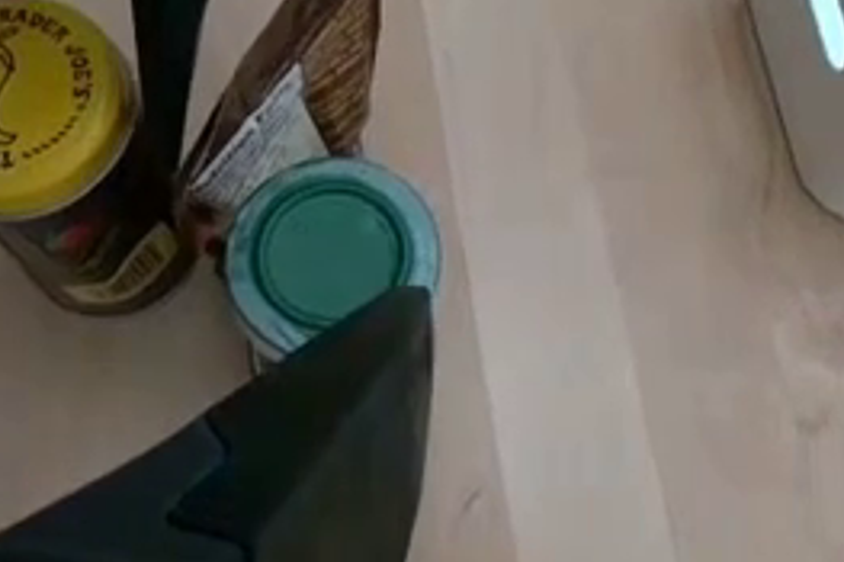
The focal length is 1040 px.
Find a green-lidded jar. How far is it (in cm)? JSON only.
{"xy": [332, 236], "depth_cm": 21.7}
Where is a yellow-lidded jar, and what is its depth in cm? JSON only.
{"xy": [11, 91], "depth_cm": 21.7}
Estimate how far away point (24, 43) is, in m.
0.22
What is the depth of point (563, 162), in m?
0.35
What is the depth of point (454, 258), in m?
0.33
